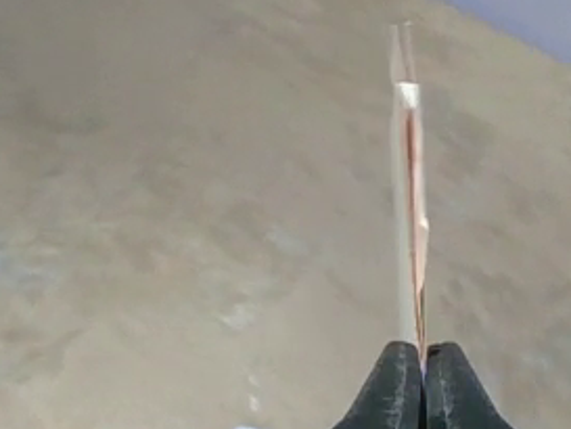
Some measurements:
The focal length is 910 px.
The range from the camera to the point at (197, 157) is 64.3 centimeters.
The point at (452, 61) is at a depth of 64.8 centimeters.
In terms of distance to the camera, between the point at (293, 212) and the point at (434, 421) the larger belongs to the point at (293, 212).
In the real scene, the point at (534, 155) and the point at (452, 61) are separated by 9.8 centimeters, point to point.
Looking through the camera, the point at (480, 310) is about 54.8 centimeters away.
